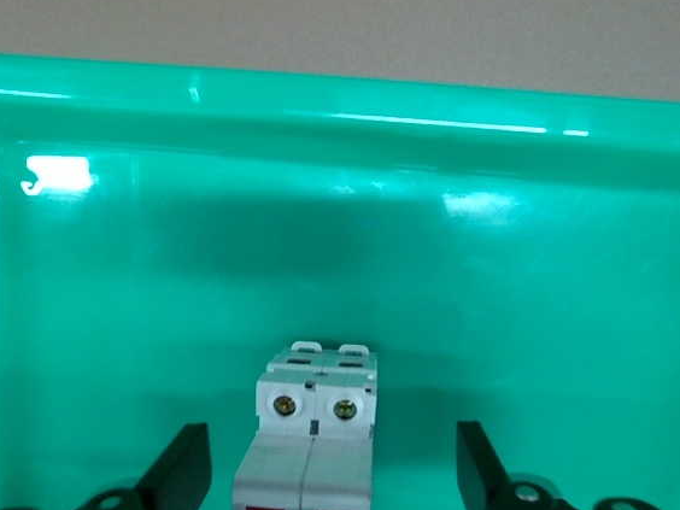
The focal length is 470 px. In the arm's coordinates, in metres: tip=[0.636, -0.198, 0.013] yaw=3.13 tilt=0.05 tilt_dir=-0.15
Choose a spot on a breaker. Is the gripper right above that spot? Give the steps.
Breaker: pixel (314, 457)
Going straight down, the gripper lands at: (332, 434)
Error right in the picture ≈ -0.001 m
Error up in the picture ≈ 0.010 m, ignoring height (the point only appears below the landing spot because of the viewpoint)
Picture right, in the arm's axes = (cos(yaw), sin(yaw)) = (cos(3.13), sin(3.13)) = (-1.000, 0.012)
Picture up, in the arm's axes = (-sin(yaw), cos(yaw)) = (-0.012, -1.000)
Move = error right · picture right + error up · picture up = -0.001 · (-1.000, 0.012) + 0.010 · (-0.012, -1.000) = (0.001, -0.010) m
Target = tip + move = (0.636, -0.198) + (0.001, -0.010) = (0.637, -0.208) m
Length of the move = √(0.001² + (-0.010)²) = 0.010 m
Lined up (within 0.02 m)? 0.010 < 0.02, so yes
